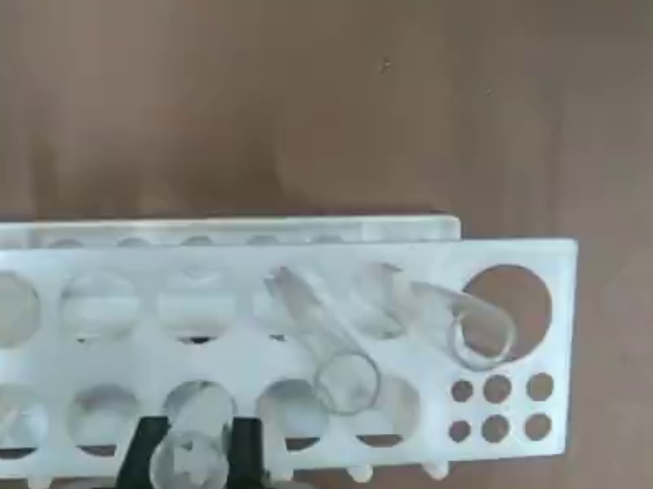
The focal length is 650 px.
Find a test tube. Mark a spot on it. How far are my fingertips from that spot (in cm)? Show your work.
Where the fingertips would meet: at (202, 453), depth ~ 15.6 cm
Test tube: at (345, 372), depth ~ 19.0 cm
Ahead = object depth - fingertip depth = 19.0 - 15.6 = 3.4 cm
Right of the fingertips ~ 4.0 cm
Down from the fingertips ~ -1.3 cm
Total distance = sqrt(ahead**2 + right**2 + down**2) = sqrt(3.4**2 + 4.0**2 + (-1.3)**2) = 5.4 cm
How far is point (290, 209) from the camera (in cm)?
27.8
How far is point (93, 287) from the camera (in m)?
0.19
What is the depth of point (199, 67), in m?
0.27
